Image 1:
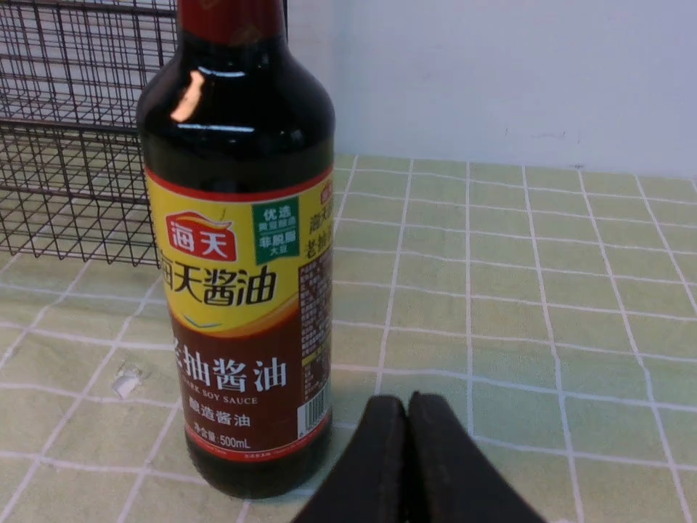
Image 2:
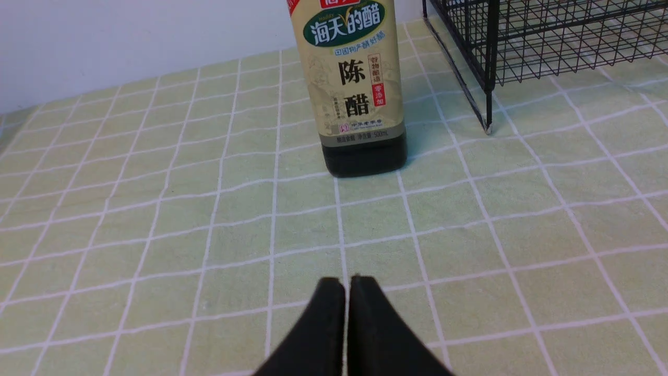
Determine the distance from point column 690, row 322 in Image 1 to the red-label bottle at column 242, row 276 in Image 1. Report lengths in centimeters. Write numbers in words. Thirty-one centimetres.
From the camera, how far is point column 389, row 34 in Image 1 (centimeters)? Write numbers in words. Fifty-three centimetres.
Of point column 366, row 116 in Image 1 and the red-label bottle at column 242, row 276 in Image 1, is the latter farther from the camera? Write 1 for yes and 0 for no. 0
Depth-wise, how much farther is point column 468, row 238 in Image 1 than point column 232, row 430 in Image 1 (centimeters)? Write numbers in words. Twenty-two centimetres.
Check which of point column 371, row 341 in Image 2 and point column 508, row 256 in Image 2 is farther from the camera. Point column 508, row 256 in Image 2.
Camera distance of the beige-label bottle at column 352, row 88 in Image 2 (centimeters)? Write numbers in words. Thirty-two centimetres.
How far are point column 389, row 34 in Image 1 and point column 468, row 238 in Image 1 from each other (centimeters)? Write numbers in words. Eighteen centimetres.
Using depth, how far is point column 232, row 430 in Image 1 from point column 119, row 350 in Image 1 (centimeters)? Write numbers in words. Fourteen centimetres.
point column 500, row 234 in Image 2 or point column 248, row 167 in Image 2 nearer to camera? Point column 500, row 234 in Image 2.
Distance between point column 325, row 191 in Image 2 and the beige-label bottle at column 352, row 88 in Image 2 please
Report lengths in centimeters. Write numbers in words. Eight centimetres.
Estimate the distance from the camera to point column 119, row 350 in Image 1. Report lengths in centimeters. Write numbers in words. Thirty-seven centimetres.
